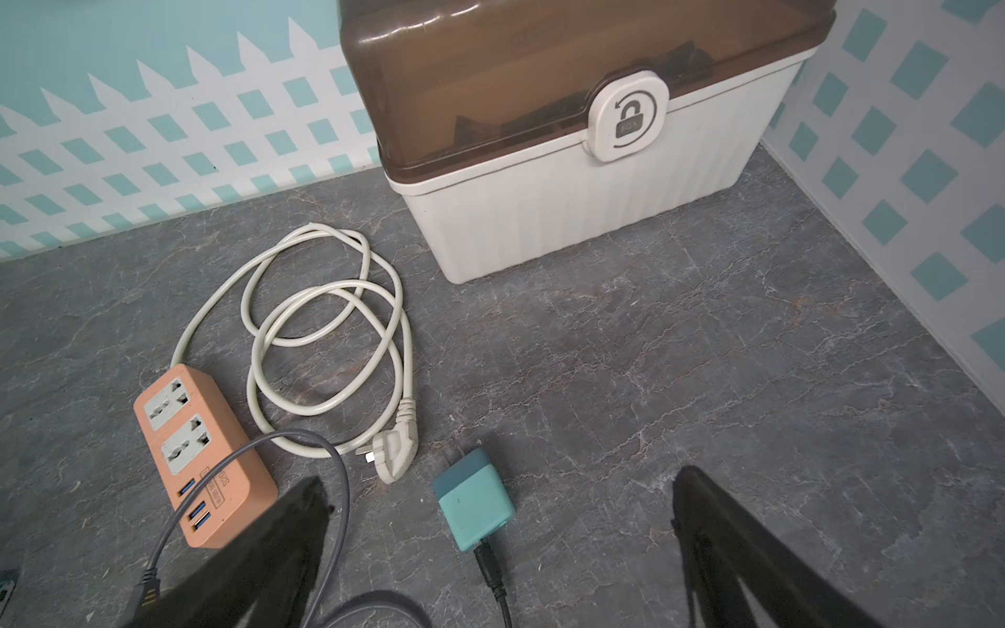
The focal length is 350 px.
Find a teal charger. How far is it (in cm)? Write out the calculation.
Position in the image: (469, 489)
Opposite edges: (443, 513), (502, 484)
Apparent size = √((502 - 443)² + (513 - 484)²) = 66 px
True size ≈ 4.3 cm
Distance from the camera = focal length × true size / apparent size = 350 × 4.3 / 66 = 22.8 cm
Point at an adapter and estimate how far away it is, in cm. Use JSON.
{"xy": [186, 417], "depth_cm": 29.8}
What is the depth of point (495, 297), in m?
0.346
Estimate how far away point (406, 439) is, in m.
0.263
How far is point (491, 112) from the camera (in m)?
0.226
